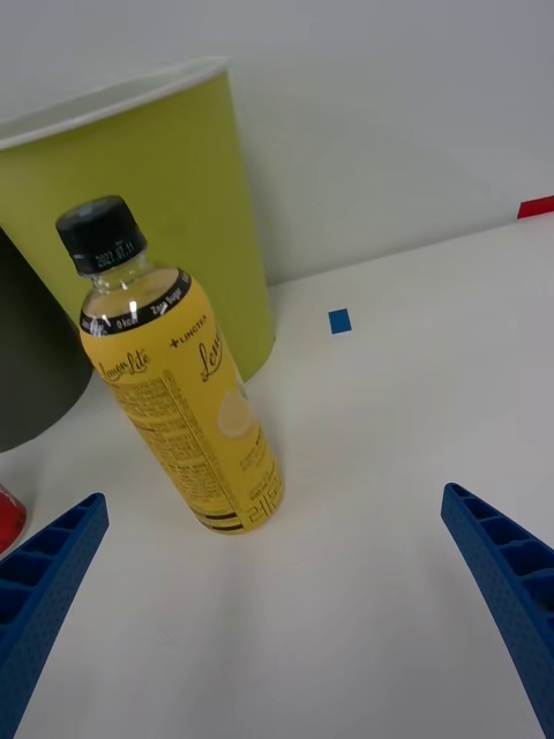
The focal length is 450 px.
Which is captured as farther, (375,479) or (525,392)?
(525,392)

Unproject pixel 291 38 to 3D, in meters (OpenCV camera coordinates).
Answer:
(0.013, -0.276, 0.373)

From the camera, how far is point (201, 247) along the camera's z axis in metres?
0.312

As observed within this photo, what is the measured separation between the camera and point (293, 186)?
45.6 centimetres

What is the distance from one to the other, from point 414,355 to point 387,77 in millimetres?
249

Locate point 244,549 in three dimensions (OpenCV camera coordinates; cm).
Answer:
(-2.0, 11.1, 28.1)

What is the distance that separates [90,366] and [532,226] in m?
0.493

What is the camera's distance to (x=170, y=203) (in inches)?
11.04

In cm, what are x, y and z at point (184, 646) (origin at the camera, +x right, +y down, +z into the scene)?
(-5.0, 15.1, 24.6)

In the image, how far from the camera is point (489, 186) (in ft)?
1.548

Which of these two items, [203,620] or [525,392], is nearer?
[203,620]

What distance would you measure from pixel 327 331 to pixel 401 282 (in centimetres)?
10.1

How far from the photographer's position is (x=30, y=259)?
1.039 ft

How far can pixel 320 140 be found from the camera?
0.428 meters

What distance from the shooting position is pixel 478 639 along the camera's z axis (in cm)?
21.5

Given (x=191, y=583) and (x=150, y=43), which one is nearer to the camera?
(x=191, y=583)

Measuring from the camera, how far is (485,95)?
41.4 cm

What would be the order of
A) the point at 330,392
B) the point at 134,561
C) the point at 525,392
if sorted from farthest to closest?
the point at 330,392 > the point at 525,392 > the point at 134,561

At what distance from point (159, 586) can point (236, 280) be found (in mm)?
220

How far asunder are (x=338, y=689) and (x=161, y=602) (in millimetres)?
114

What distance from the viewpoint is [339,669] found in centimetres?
22.0

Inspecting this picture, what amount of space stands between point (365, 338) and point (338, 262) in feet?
0.482

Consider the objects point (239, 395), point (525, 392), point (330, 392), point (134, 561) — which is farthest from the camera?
point (330, 392)
